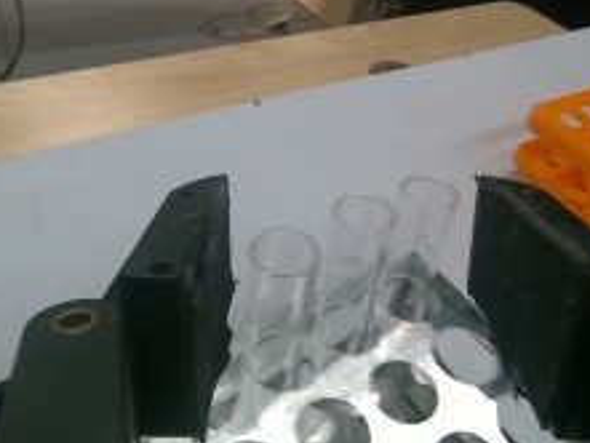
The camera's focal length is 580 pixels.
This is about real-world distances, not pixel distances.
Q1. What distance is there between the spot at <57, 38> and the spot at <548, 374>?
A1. 1.827 m

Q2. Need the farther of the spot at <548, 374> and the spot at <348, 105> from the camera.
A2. the spot at <348, 105>

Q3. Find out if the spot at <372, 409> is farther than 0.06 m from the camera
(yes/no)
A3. yes

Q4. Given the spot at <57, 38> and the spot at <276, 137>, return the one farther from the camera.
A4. the spot at <57, 38>

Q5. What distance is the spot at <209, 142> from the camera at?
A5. 0.333 m

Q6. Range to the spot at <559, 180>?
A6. 0.326 m

